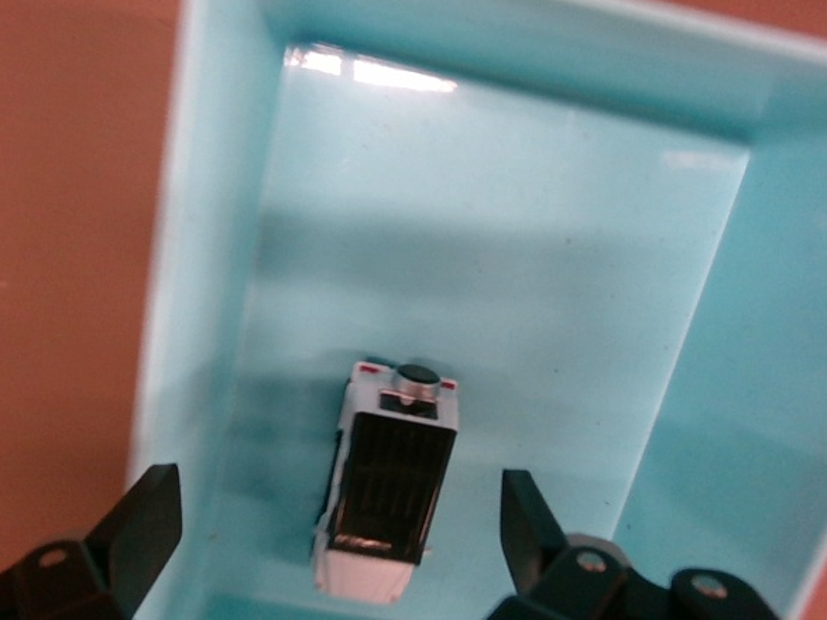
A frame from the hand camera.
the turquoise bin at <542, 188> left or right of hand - right
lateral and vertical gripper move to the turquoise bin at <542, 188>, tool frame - 0.09 m to the right and 0.09 m up
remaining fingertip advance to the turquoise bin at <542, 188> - 0.10 m
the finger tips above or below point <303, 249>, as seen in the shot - below
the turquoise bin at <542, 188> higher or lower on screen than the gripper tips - higher
